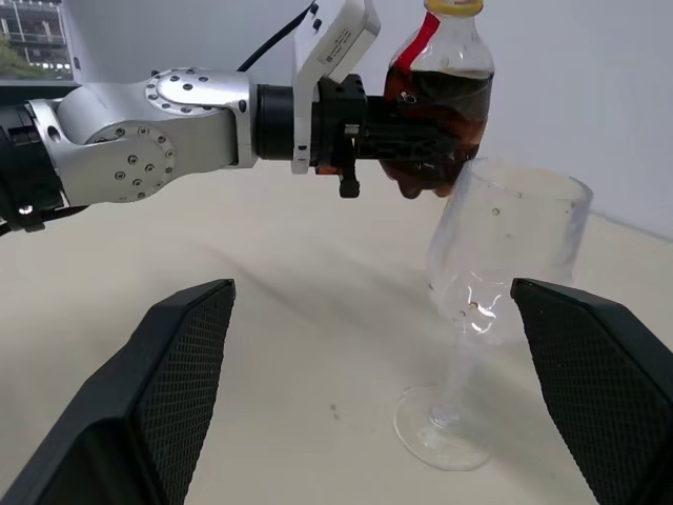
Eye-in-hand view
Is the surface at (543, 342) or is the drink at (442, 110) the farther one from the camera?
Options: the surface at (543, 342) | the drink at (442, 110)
the drink at (442, 110)
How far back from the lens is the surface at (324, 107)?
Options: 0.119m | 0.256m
0.256m
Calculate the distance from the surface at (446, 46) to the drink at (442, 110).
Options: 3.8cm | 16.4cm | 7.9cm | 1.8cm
3.8cm
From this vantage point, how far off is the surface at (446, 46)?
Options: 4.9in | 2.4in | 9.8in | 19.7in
9.8in
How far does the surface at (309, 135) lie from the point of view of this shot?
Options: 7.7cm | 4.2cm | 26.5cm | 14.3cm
26.5cm
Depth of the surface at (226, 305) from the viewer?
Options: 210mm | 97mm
97mm
